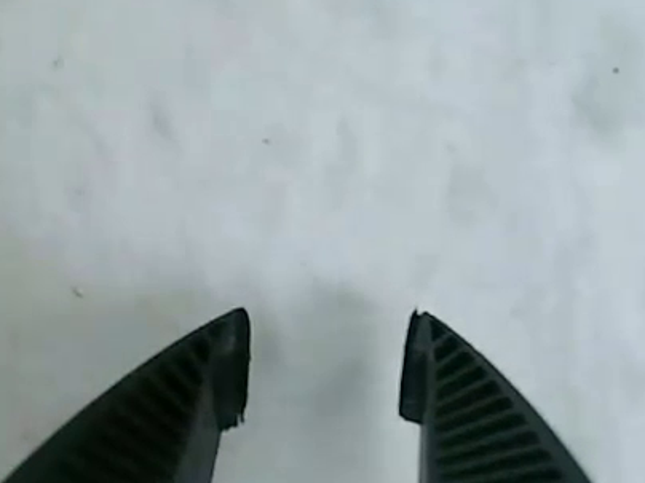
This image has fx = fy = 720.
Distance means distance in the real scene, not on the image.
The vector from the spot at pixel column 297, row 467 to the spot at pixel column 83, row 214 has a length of 7 cm.
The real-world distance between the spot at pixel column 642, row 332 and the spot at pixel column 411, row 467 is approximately 6 cm.
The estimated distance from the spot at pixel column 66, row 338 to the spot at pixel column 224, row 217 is 4 cm.
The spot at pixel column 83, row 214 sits 16 cm from the camera.
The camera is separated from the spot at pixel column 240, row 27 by 16 cm.
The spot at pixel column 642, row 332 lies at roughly 17 cm from the camera.
